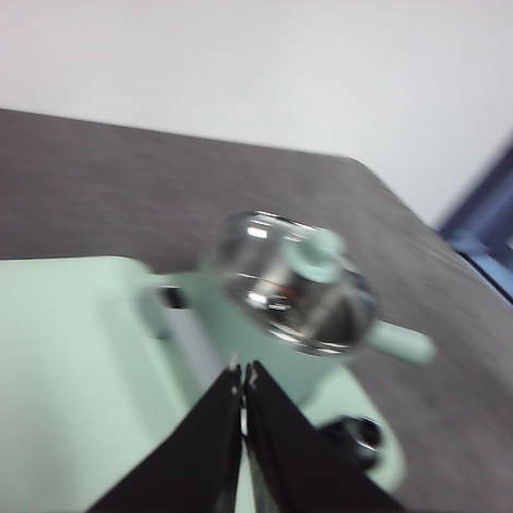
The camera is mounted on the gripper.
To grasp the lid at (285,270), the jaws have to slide right.
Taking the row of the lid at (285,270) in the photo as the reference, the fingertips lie below it.
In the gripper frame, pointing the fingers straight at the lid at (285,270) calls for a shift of 3.3 centimeters right and 7.8 centimeters down.
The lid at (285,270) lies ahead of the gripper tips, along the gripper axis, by 27.1 centimeters.
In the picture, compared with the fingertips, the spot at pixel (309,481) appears lower.
